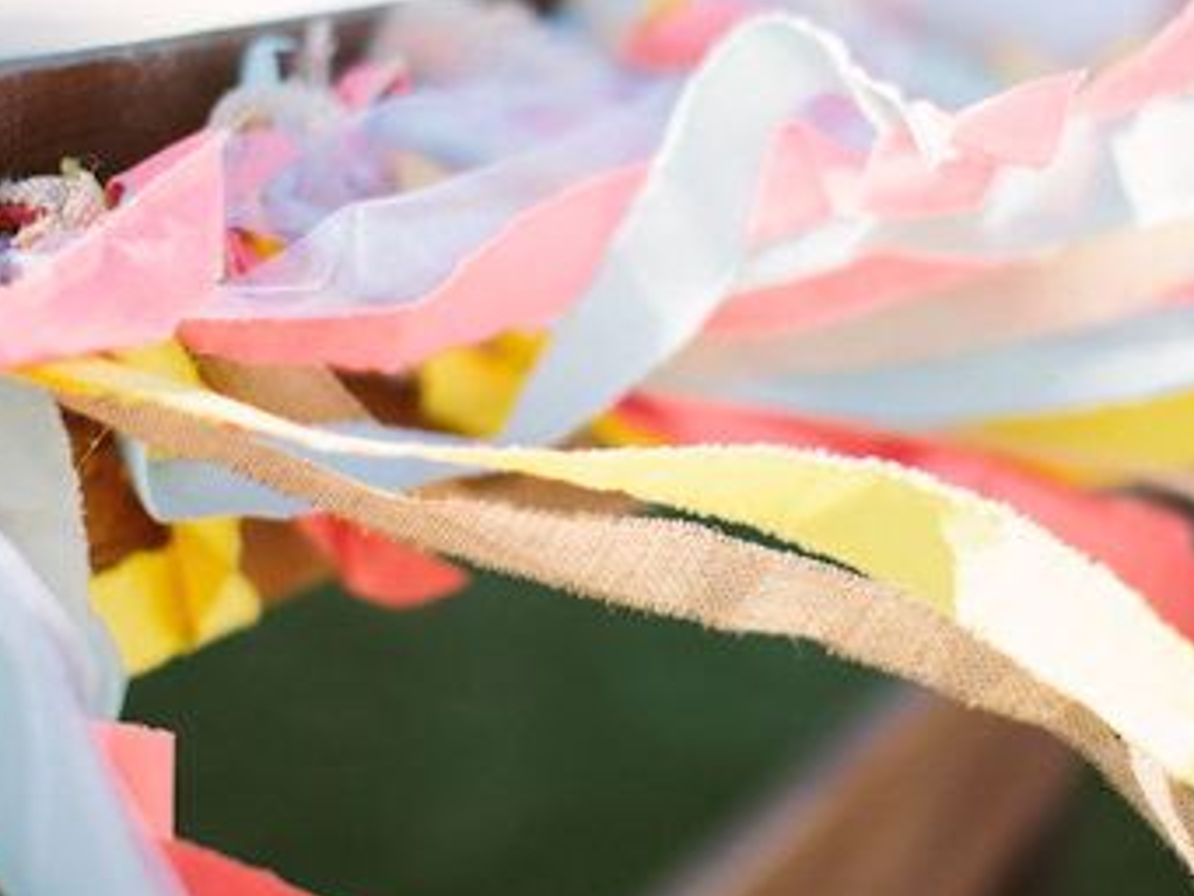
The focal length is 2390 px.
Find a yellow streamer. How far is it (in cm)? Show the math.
Location: (176, 568)
Endpoints: (169, 659), (176, 344)
Size in pixels = sqrt((176 - 169)^2 + (659 - 344)^2) = 315 px
True size ≈ 7.9 cm
Distance from the camera = focal length * true size / size in pixels = 2390 * 7.9 / 315 = 59.9 cm
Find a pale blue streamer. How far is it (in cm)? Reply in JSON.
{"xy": [1087, 369], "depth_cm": 65.4}
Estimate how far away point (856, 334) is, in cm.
64.6
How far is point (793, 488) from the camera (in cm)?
52.3
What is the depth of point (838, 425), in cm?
64.9
